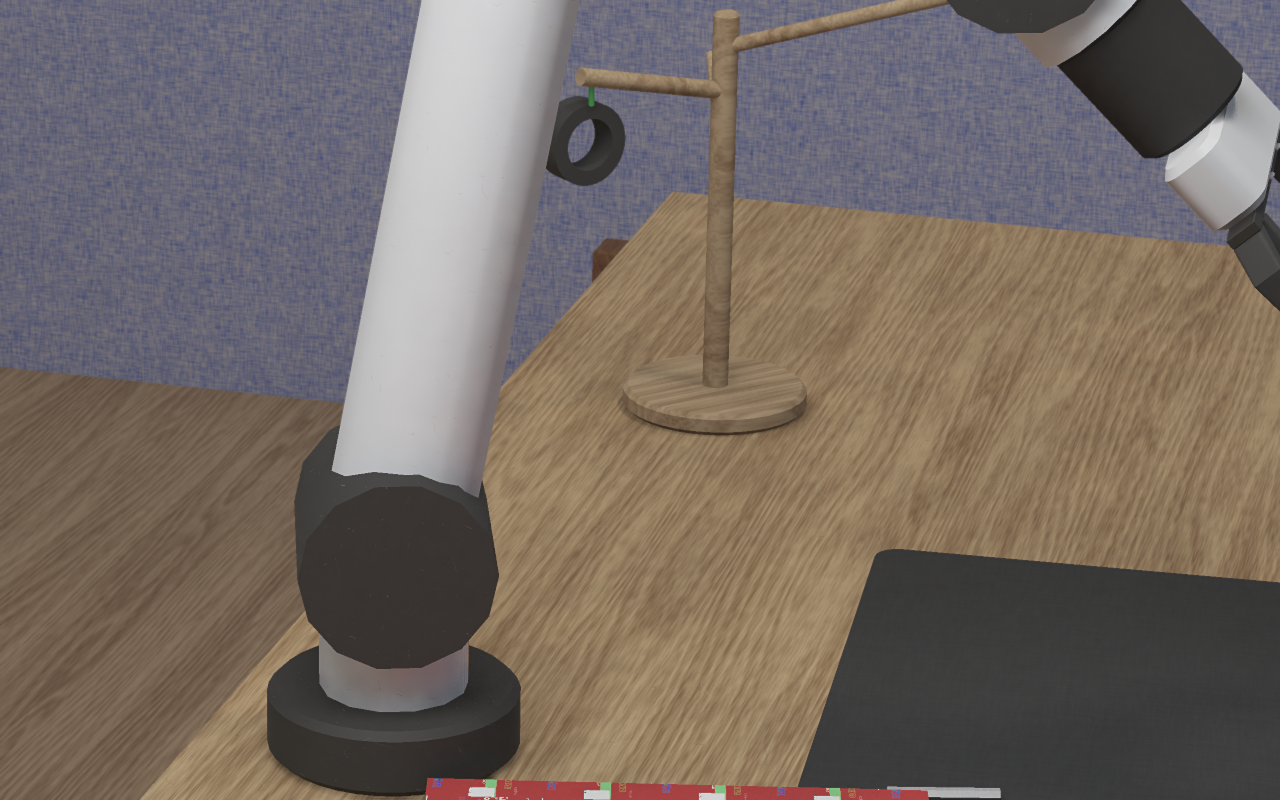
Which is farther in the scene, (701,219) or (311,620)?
(701,219)

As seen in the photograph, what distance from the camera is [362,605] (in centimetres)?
195.1

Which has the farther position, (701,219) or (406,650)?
(701,219)

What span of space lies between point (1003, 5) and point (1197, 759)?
0.405 meters

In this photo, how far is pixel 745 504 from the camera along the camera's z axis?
2.358 meters

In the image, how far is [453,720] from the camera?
6.500 ft

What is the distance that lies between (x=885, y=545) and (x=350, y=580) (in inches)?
17.85

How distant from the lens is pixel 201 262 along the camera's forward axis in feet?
17.008

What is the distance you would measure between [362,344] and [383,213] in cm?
6.6

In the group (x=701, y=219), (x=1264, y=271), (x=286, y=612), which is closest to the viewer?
(x=1264, y=271)

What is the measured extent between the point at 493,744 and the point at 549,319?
122.64 inches

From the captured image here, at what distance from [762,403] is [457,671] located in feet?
1.711

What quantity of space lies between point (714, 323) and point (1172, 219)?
8.050ft

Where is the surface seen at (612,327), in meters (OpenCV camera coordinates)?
(-0.018, -0.048, 2.651)

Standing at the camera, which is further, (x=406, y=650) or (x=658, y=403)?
(x=658, y=403)

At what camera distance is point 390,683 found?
78.10 inches

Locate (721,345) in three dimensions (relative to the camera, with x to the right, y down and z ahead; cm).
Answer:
(5.0, -3.4, 249.5)

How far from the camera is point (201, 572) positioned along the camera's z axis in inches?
183.41

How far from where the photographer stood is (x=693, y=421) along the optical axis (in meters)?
2.461

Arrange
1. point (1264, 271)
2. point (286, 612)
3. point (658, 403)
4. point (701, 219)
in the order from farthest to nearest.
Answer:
point (286, 612)
point (701, 219)
point (658, 403)
point (1264, 271)

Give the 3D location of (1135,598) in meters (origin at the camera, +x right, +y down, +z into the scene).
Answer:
(0.275, 0.110, 2.237)

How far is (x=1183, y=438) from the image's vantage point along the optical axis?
247.8 cm

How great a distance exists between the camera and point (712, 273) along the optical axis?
2.479 metres
